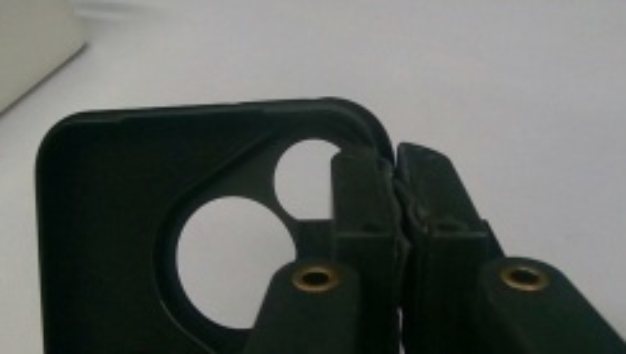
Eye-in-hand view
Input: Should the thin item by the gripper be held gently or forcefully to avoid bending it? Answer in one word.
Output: Gently
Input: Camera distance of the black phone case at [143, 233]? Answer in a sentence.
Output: The camera's distance to the black phone case at [143, 233] comes out to 12.7 cm.
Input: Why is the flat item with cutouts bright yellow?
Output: It isn't yellow; it is a very dark colour, close to black.
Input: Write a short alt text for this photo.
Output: Gripper at a dark phone case
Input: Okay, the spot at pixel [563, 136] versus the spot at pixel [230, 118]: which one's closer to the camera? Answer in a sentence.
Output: Of the spot at pixel [563, 136] and the spot at pixel [230, 118], the camera is closer to the spot at pixel [230, 118].
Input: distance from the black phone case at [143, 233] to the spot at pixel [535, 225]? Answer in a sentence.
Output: Measured point to point, the black phone case at [143, 233] and the spot at pixel [535, 225] are 17.0 cm apart.
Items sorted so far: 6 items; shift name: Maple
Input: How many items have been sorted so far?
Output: So far, 6 items have been sorted.
